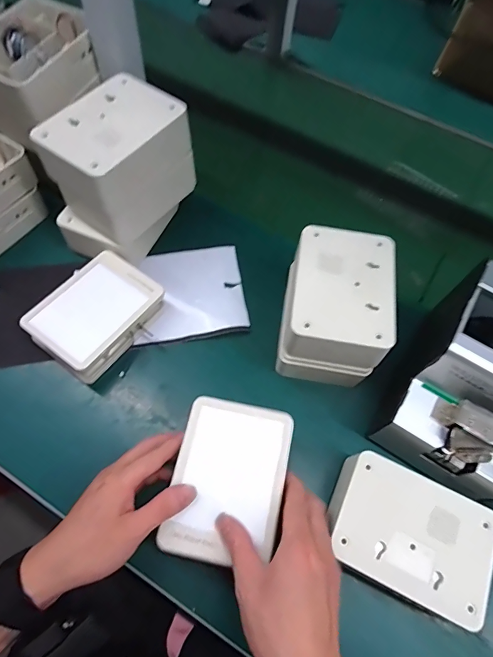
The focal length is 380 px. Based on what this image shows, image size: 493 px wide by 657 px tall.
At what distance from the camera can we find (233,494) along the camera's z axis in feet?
1.160

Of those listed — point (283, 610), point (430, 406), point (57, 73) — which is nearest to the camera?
point (283, 610)

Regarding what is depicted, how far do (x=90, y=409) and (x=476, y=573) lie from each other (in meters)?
0.411

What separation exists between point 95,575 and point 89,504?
0.053 meters

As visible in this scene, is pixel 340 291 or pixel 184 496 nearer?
pixel 184 496

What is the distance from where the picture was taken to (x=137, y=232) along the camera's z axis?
0.474 meters

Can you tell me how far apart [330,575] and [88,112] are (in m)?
0.494

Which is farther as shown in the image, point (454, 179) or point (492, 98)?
point (492, 98)

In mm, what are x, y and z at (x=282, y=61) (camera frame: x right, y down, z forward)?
(70, -522, 752)

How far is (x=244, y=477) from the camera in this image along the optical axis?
14.12 inches

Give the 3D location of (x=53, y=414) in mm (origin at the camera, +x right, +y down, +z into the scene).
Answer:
(-219, 97, 435)

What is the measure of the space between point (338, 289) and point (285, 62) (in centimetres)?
59.6

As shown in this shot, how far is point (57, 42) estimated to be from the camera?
43.8cm

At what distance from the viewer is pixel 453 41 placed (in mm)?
736

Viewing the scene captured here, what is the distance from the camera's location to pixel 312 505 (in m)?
0.346

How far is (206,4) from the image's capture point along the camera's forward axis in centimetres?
85.2

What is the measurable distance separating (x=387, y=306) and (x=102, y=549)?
33.5cm

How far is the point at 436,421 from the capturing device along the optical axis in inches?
14.63

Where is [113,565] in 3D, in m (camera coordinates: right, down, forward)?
(-0.108, 0.192, 0.311)

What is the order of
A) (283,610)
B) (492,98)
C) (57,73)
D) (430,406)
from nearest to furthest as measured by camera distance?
(283,610), (430,406), (57,73), (492,98)

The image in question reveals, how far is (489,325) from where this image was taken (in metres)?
0.395

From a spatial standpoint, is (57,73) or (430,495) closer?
(430,495)

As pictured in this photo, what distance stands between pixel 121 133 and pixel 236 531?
1.304 feet
